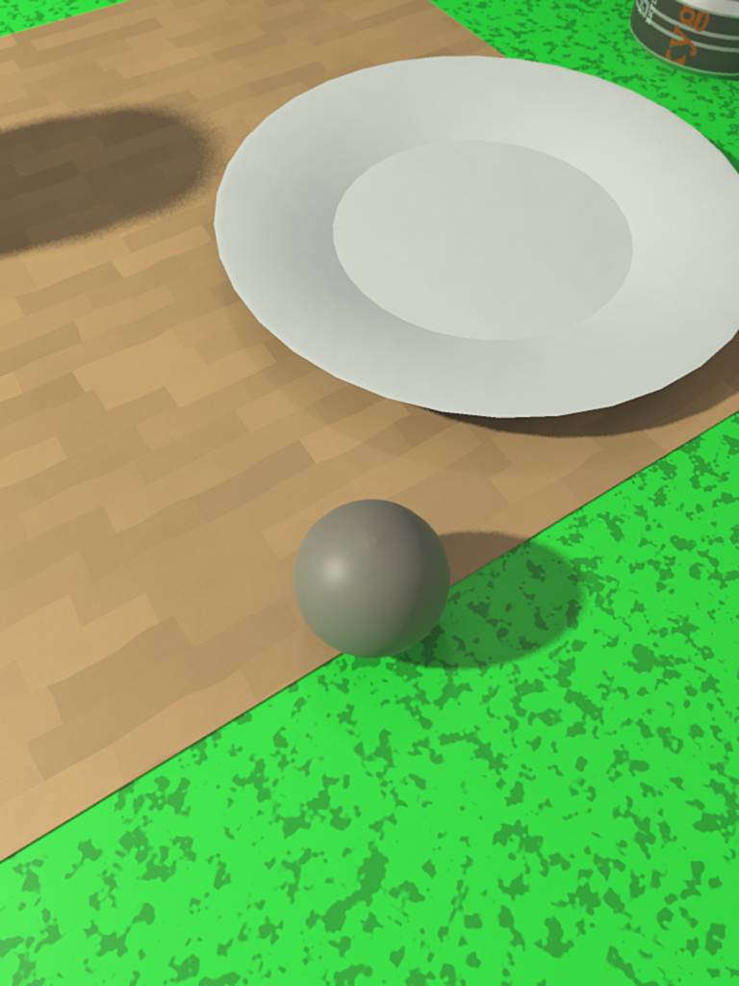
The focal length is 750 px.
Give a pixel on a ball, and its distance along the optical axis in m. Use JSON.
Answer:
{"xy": [371, 579], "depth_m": 0.183}

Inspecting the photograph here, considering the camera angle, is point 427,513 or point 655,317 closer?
point 427,513

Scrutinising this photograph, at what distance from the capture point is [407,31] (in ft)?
1.298

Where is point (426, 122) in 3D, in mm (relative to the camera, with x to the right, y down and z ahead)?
(26, -167, 339)

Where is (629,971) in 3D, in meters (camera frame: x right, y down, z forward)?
(0.061, 0.112, 0.176)

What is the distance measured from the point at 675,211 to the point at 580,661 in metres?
0.195

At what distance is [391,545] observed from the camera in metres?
0.186

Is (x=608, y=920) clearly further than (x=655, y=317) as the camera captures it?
No

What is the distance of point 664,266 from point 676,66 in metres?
0.158

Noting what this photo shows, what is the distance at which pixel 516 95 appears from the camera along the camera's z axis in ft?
1.127

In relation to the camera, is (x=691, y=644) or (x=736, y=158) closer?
(x=691, y=644)

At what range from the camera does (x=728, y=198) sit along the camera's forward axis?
0.300 m

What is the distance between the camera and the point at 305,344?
10.10 inches

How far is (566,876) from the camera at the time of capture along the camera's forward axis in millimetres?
187

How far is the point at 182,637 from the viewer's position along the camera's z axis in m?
0.218

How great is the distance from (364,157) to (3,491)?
0.205 meters

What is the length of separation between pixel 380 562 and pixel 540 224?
0.190 m

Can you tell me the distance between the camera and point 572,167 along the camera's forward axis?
329mm
